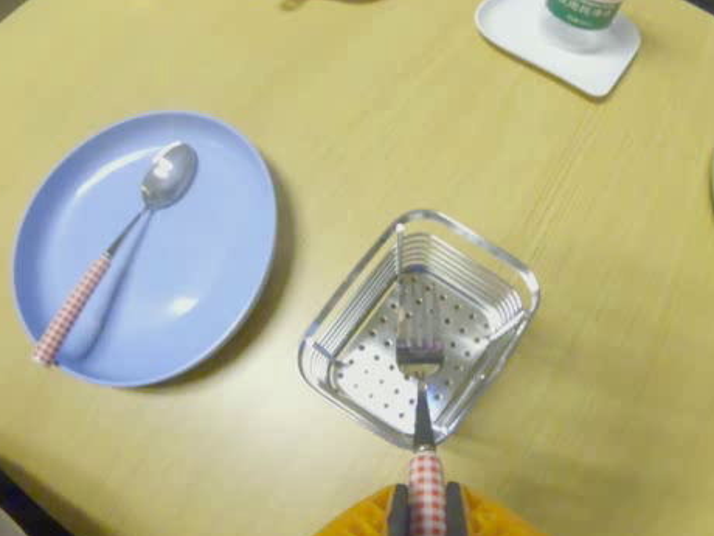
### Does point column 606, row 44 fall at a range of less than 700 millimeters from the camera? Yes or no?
Yes.

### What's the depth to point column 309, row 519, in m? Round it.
0.28 meters.

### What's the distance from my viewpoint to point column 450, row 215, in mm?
338 millimeters.

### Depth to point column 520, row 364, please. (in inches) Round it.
12 inches.

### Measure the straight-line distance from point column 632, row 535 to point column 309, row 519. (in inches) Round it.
8 inches.

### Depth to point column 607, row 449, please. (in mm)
274 millimeters.

